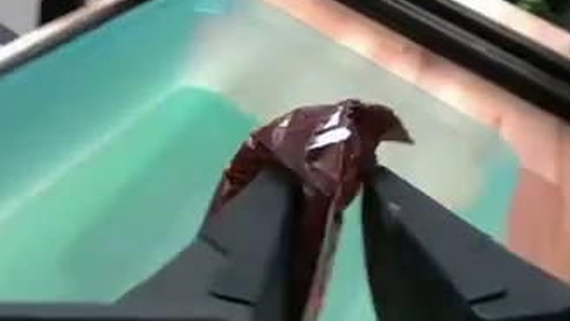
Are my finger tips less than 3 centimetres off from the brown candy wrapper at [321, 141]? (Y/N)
Y
